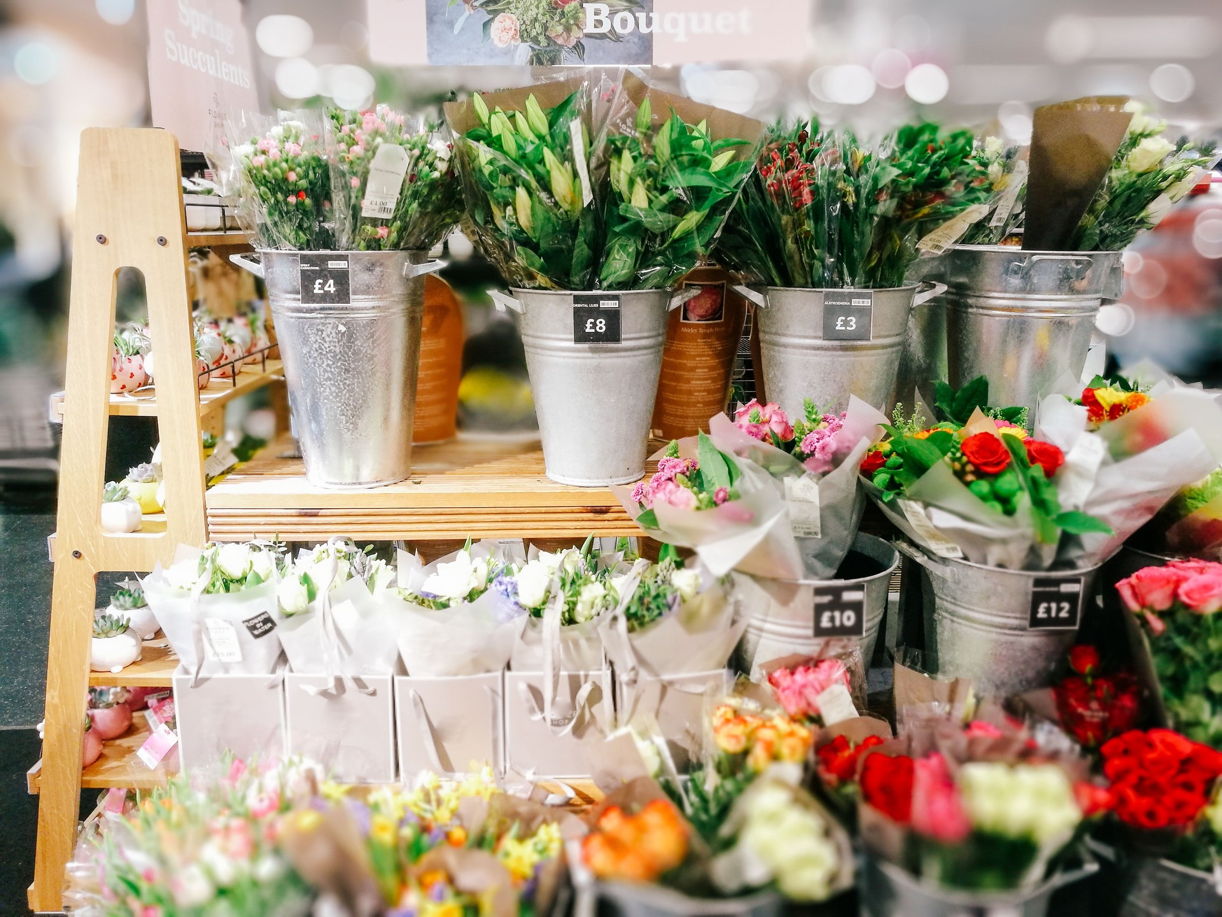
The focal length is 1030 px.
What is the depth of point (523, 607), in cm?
131.1
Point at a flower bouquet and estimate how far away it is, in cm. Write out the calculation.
Pixel: (716, 511)
Endpoints: (653, 474), (799, 558)
Apparent size = sqrt((799 - 653)^2 + (558 - 474)^2) = 168 px
Actual size: about 20.1 cm
Depth = focal length * actual size / apparent size = 1030 * 20.1 / 168 = 123.2 cm
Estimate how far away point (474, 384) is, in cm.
182.7
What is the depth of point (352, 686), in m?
1.295
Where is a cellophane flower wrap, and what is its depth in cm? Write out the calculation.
Pixel: (977, 488)
Endpoints: (879, 444), (1109, 537)
Apparent size = sqrt((1109 - 879)^2 + (537 - 444)^2) = 248 px
Actual size: about 29.4 cm
Depth = focal length * actual size / apparent size = 1030 * 29.4 / 248 = 122.1 cm
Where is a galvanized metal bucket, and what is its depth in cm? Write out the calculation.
Pixel: (351, 361)
Endpoints: (338, 253), (363, 486)
Apparent size = sqrt((363 - 338)^2 + (486 - 253)^2) = 234 px
Actual size: about 32.1 cm
Depth = focal length * actual size / apparent size = 1030 * 32.1 / 234 = 141.3 cm
